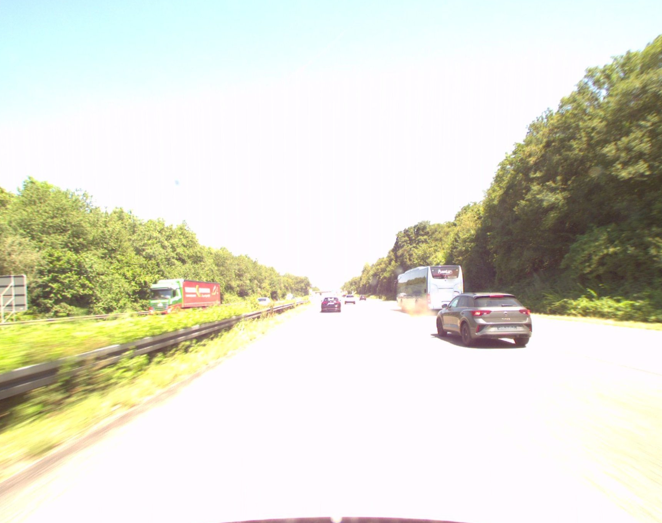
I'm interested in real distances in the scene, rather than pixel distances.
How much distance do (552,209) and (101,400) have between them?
114 ft

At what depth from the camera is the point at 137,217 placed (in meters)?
67.3

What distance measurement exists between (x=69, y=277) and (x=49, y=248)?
5.88m

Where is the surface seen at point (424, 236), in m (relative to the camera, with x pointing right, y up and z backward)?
(19.90, 5.01, -80.23)

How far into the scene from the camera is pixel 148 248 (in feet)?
200

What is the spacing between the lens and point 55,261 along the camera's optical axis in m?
38.9

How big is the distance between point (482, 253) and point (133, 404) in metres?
40.7

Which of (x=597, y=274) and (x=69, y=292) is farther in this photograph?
(x=69, y=292)

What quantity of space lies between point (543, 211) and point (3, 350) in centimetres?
3450

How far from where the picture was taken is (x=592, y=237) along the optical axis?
24.5 m

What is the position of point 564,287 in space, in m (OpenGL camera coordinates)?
(16.30, -1.91, -26.11)

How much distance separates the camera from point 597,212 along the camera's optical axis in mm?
26239

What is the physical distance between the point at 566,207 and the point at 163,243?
6033 centimetres

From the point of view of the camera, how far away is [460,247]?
150ft

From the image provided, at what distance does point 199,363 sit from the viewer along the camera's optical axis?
25.2 feet

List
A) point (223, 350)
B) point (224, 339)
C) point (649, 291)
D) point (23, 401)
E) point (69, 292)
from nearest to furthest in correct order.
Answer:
point (23, 401)
point (223, 350)
point (224, 339)
point (649, 291)
point (69, 292)

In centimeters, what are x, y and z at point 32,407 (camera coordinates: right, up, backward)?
(-356, -173, -426)

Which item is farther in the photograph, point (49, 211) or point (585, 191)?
point (49, 211)

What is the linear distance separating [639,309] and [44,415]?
2380 cm

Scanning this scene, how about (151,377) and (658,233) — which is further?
(658,233)

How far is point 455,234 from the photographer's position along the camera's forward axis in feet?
175

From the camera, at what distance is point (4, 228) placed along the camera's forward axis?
36888 mm

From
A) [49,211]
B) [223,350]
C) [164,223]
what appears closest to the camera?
[223,350]
